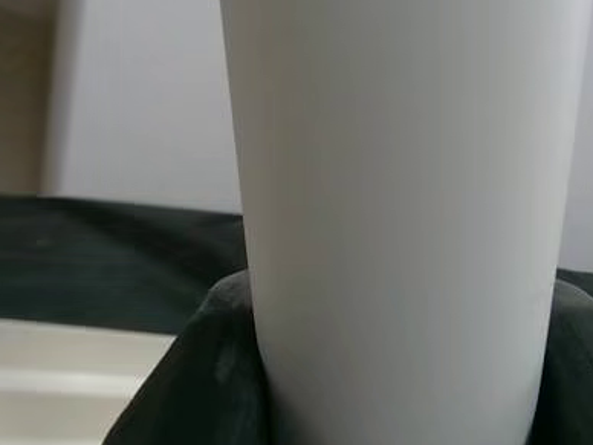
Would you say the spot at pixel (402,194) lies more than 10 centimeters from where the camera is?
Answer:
no
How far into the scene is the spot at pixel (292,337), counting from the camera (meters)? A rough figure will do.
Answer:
0.06 meters
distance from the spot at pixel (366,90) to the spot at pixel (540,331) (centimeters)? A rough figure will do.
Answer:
3 centimeters
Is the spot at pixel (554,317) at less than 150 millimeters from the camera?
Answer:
yes
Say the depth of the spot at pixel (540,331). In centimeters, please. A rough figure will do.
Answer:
6 centimeters
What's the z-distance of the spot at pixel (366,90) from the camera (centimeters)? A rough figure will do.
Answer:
6 centimeters
